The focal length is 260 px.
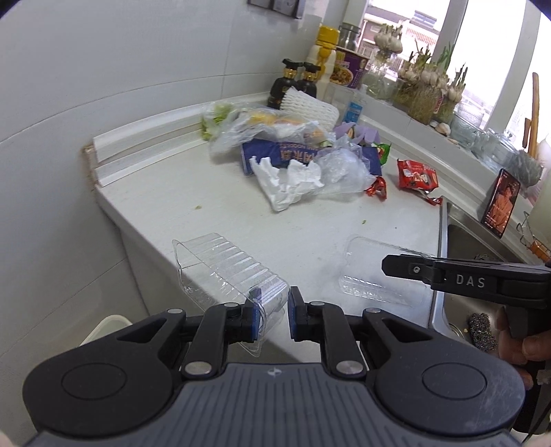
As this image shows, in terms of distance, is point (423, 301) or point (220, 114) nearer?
point (423, 301)

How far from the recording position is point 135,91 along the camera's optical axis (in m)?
0.267

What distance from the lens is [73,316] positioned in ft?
1.119

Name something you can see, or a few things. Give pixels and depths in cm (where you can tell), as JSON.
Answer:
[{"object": "clear ribbed plastic tray", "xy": [227, 272]}, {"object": "desk", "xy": [214, 206], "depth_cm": 29.6}, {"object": "blue noodle packet", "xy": [293, 155]}]

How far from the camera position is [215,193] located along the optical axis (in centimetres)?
31.4

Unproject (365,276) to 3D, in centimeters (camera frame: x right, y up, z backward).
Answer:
(10.1, -4.7, -26.8)

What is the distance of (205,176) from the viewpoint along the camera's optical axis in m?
0.335

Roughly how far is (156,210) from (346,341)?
0.260 meters

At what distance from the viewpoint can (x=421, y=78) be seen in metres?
0.467

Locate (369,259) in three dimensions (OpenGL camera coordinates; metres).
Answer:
(0.114, -0.031, -0.289)

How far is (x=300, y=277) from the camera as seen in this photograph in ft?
0.815

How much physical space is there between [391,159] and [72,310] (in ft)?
2.453

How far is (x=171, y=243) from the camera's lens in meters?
0.243

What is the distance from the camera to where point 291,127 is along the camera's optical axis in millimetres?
370

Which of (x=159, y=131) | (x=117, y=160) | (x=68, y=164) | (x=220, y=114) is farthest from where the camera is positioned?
(x=220, y=114)

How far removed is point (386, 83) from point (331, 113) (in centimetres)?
26.5

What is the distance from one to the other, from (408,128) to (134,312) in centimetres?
78.4

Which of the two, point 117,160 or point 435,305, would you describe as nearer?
point 435,305
